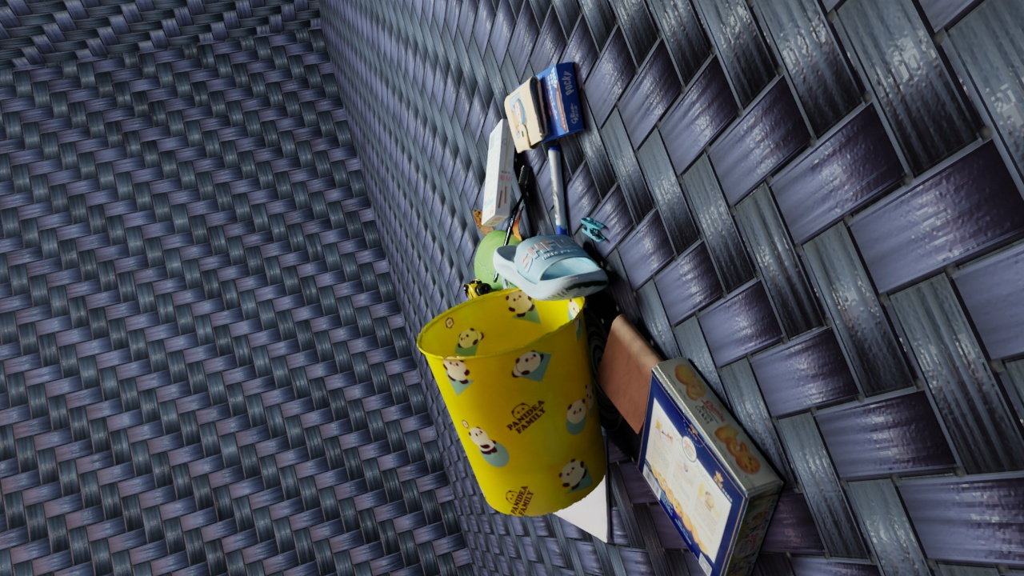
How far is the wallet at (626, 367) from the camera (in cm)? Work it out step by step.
Edges: (621, 314), (638, 433)
Physical span across the line of sight ≈ 14.7 cm
Apparent span = √((638 - 621)² + (433 - 314)²) = 120 px
Focal length ≈ 730 px
Depth = focal length · physical span / apparent span = 730 · 14.7 / 120 = 89.4 cm
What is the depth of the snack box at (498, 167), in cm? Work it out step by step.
Edges: (502, 119), (494, 227)
Physical span across the line of sight ≈ 17.4 cm
Apparent span = √((502 - 494)² + (227 - 119)²) = 108 px
Depth = focal length · physical span / apparent span = 730 · 17.4 / 108 = 117.6 cm
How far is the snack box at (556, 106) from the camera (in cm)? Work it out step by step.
Edges: (552, 65), (563, 136)
Physical span across the line of sight ≈ 9.5 cm
Apparent span = √((563 - 552)² + (136 - 65)²) = 72 px
Depth = focal length · physical span / apparent span = 730 · 9.5 / 72 = 96.3 cm
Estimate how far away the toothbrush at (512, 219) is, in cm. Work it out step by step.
Edges: (520, 164), (505, 288)
Physical span across the line of sight ≈ 19.3 cm
Apparent span = √((520 - 505)² + (288 - 164)²) = 125 px
Depth = focal length · physical span / apparent span = 730 · 19.3 / 125 = 112.7 cm
